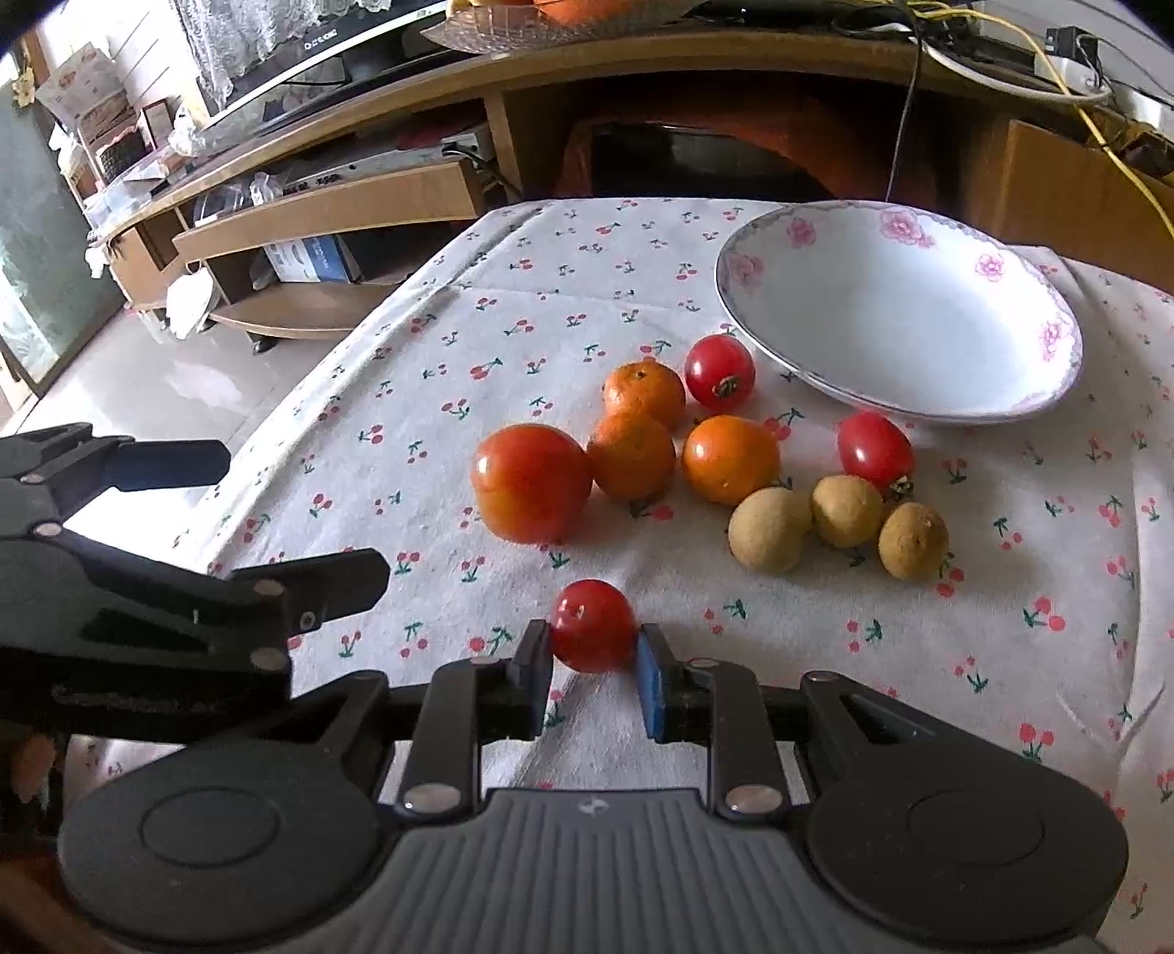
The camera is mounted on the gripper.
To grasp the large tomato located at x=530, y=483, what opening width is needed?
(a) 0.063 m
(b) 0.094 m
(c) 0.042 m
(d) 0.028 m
(c) 0.042 m

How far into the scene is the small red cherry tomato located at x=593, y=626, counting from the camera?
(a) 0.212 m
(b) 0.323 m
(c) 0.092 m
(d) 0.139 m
(d) 0.139 m

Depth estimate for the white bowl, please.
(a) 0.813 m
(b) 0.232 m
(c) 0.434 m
(b) 0.232 m

